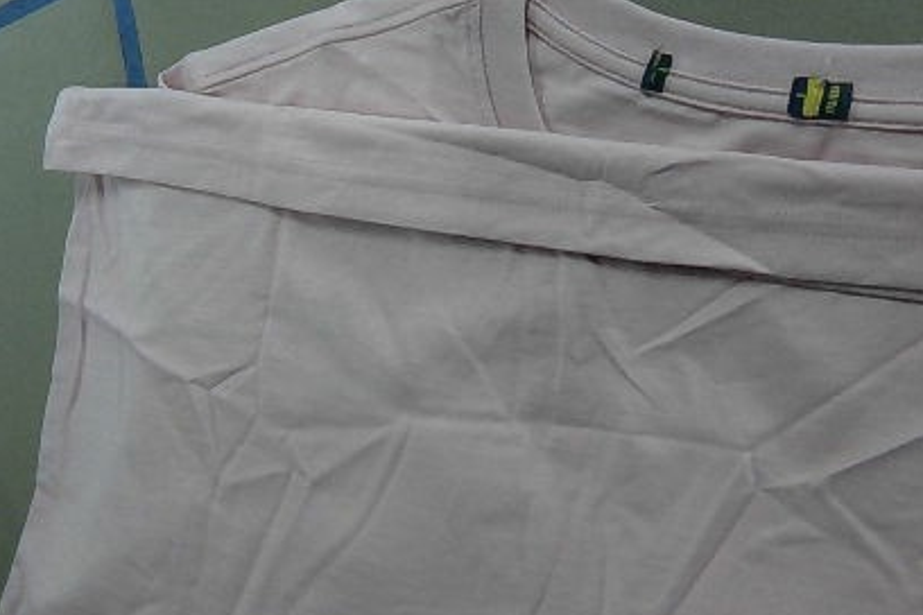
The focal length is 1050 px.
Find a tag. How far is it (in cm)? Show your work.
Location: (815, 98)
Edges: (790, 98), (851, 98)
Apparent size = 851 - 790 = 61 px
True size: about 1.7 cm
Distance = focal length * true size / apparent size = 1050 * 1.7 / 61 = 29.3 cm
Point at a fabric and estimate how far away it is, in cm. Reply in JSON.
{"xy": [539, 421], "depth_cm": 34.3}
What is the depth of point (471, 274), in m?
0.356
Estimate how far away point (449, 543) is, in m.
0.355
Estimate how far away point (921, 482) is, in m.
0.293
